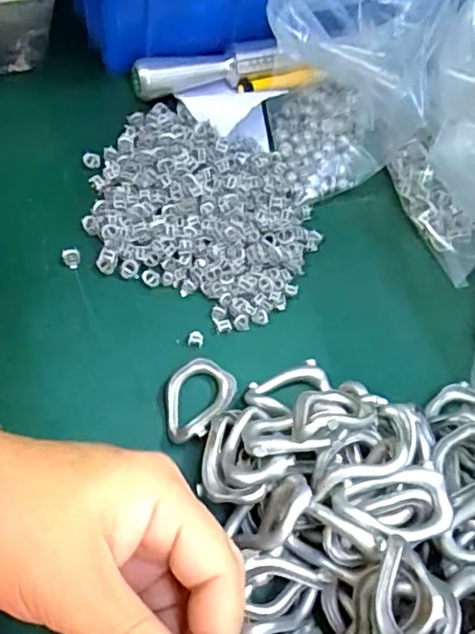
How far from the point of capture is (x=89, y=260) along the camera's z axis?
1.058ft

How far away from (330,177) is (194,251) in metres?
0.10

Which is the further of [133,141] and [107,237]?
[133,141]

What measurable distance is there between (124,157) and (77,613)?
258 millimetres

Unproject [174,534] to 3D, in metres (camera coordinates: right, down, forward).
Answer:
(-0.020, 0.069, 0.185)

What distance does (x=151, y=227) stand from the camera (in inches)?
12.92

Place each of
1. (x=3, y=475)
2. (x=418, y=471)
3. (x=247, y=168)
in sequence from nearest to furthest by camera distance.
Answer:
(x=3, y=475) < (x=418, y=471) < (x=247, y=168)

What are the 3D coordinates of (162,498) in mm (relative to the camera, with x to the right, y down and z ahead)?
(-24, 58, 186)

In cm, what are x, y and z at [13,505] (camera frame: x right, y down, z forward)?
(-6.5, 5.5, 16.7)

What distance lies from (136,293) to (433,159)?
186 mm

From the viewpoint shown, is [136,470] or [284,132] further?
[284,132]

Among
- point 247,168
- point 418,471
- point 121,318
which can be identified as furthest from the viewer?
point 247,168

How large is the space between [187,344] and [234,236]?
6.4 centimetres

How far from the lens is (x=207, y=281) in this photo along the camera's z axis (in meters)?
0.33

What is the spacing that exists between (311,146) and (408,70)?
0.06 meters

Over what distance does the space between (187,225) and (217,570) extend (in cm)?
19.4

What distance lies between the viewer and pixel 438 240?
36.3 centimetres

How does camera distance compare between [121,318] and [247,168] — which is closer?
[121,318]

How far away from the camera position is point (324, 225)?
360mm

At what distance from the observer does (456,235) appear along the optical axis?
1.198ft

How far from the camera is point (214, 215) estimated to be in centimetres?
33.2

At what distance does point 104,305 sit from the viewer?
1.042ft

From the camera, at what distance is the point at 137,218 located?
332mm
